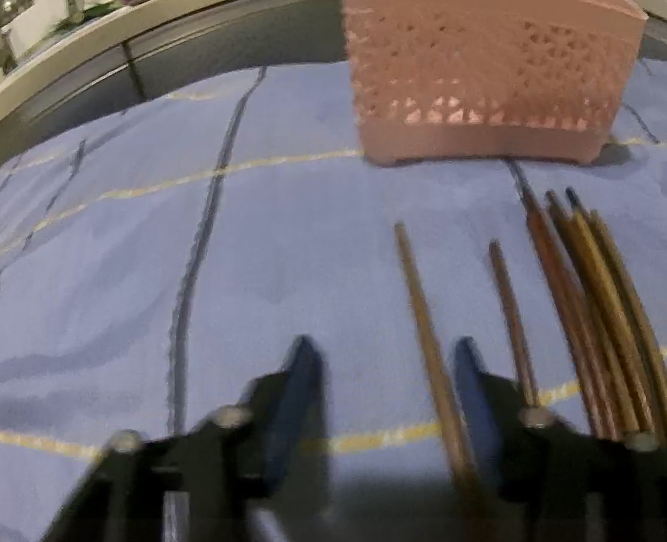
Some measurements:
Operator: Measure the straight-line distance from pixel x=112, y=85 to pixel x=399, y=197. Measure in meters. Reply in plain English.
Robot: A string stretched from pixel x=112, y=85 to pixel x=399, y=197 would measure 0.493 meters.
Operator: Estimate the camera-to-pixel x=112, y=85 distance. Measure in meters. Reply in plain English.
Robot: Seen from the camera, pixel x=112, y=85 lies at a depth of 0.413 meters.
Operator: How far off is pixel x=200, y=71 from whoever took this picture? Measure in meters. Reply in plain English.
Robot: The range from the camera to pixel x=200, y=71 is 0.471 meters.
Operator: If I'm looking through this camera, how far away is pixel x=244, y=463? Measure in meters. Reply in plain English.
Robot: From the lens, pixel x=244, y=463 is about 0.069 meters away.
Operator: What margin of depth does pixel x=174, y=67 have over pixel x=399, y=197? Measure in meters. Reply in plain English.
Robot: Compared with pixel x=399, y=197, pixel x=174, y=67 is farther from the lens by 0.274 meters.
